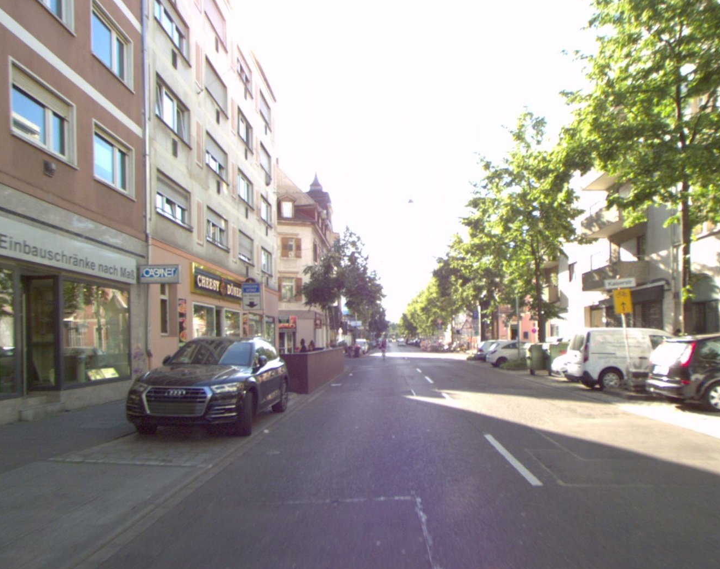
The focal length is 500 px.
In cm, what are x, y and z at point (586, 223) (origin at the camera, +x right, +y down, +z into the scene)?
(1268, -334, 2762)

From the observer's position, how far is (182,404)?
293 inches

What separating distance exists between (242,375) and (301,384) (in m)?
6.22

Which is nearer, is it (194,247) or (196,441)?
(196,441)

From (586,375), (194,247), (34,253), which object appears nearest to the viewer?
(34,253)

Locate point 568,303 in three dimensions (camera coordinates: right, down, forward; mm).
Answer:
(14616, 1394, 34081)

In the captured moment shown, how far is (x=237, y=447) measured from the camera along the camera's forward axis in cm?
788

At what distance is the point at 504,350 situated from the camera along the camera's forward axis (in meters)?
26.4

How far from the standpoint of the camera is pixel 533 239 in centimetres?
2328

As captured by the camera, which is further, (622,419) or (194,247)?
(194,247)

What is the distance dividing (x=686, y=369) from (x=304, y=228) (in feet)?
127

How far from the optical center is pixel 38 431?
897cm

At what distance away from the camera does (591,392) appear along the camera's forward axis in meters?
14.5

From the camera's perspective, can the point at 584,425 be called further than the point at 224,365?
No

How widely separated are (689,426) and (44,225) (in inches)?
507

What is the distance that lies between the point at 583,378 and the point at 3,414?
1345 centimetres

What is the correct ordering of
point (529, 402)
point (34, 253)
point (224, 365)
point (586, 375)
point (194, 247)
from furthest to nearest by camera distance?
point (194, 247)
point (586, 375)
point (529, 402)
point (224, 365)
point (34, 253)

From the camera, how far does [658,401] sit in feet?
33.1

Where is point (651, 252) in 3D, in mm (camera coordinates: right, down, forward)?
(13906, -1488, 23265)

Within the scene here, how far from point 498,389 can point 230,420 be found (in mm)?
10682

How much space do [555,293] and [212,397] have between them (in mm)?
32707

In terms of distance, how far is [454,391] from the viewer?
15.3m

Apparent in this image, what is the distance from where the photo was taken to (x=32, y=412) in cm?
980
